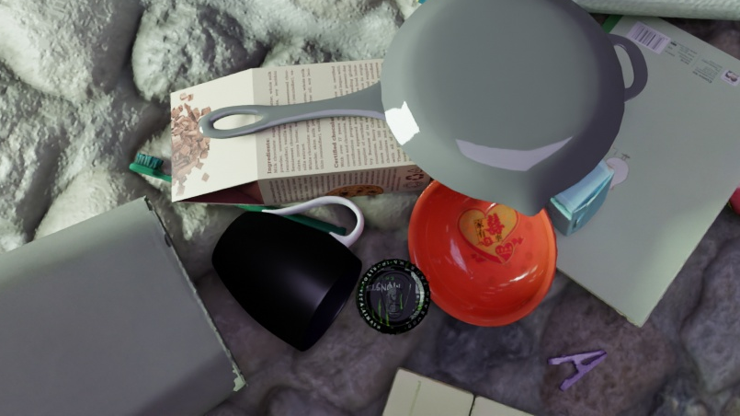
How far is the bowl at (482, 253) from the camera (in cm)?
69.5
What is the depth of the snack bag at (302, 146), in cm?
69.6
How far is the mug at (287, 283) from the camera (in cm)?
67.6
